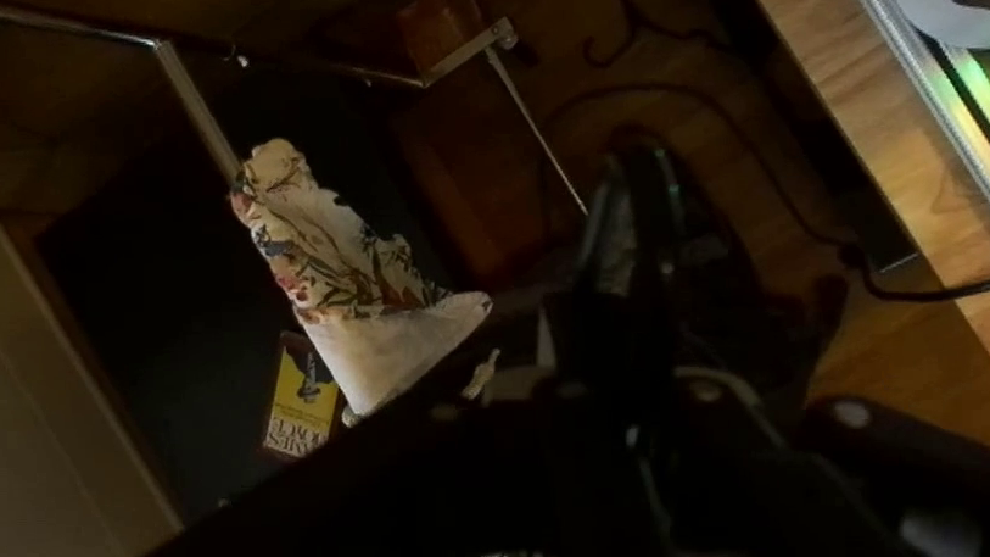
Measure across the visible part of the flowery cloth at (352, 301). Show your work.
Actual size ≈ 24.2 cm
Edge pixels: (234, 211), (434, 365)
Size in pixels = √((434 - 234)² + (365 - 211)²) = 252 px
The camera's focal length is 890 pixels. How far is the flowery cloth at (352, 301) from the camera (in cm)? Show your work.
Distance from the camera = focal length × actual size / size in pixels = 890 × 24.2 / 252 = 85.5 cm
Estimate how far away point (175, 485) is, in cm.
135.7
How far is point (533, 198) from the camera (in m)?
1.608
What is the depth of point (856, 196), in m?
1.378
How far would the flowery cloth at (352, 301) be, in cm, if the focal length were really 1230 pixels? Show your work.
Distance from the camera = focal length × actual size / size in pixels = 1230 × 24.2 / 252 = 118.1 cm
